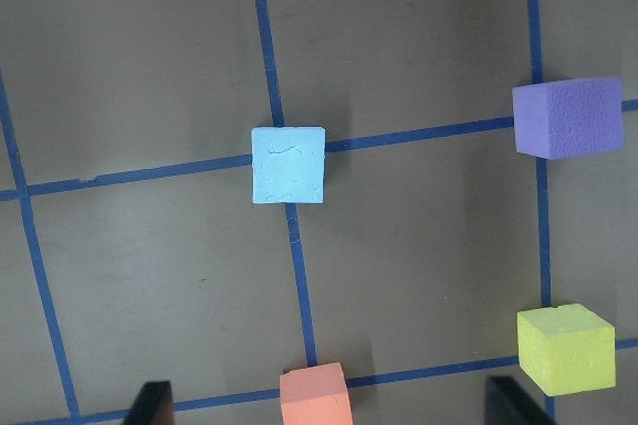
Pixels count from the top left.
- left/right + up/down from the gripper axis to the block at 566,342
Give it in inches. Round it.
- Go 9 inches right and 4 inches down.
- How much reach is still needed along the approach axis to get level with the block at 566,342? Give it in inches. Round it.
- Around 11 inches forward.
